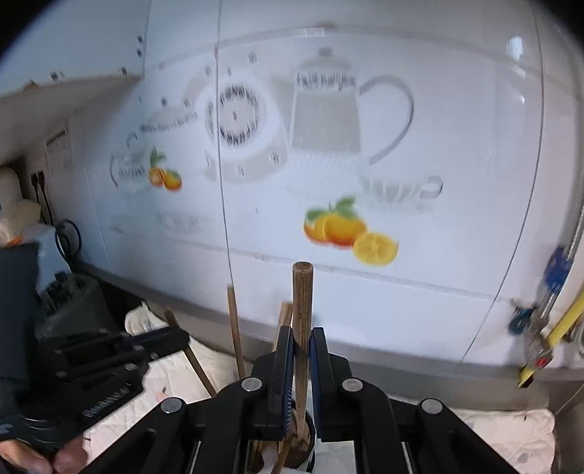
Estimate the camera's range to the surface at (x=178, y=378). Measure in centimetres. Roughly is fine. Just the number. 37
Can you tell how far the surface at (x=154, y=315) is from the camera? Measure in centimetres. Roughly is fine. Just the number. 40
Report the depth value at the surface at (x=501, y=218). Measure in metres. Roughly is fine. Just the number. 0.19
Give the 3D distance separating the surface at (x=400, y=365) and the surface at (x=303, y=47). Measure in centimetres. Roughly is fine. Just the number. 37
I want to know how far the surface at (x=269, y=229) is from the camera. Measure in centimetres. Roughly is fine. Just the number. 29
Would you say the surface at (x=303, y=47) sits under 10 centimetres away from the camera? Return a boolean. false
